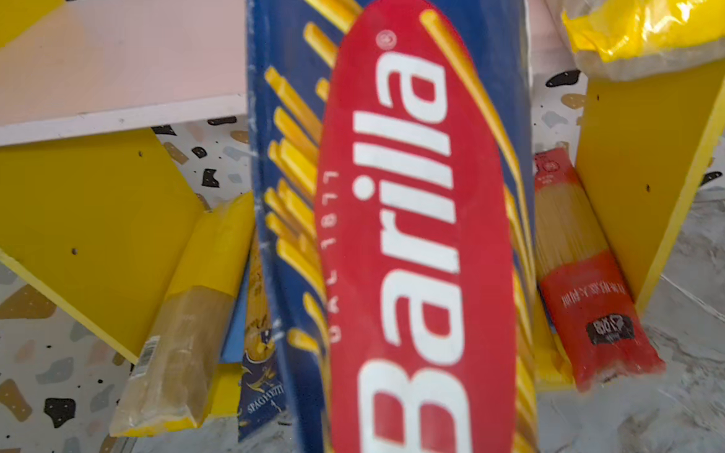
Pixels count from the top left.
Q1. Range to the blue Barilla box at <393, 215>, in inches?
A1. 2.5 in

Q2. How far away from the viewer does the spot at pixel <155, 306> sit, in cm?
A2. 50.2 cm

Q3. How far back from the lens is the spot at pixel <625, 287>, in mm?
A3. 352 mm

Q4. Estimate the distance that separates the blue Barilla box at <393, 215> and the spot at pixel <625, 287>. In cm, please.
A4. 37.9 cm

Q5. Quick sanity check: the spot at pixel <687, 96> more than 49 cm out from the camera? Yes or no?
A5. no

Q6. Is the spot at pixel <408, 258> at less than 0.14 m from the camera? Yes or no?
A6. yes

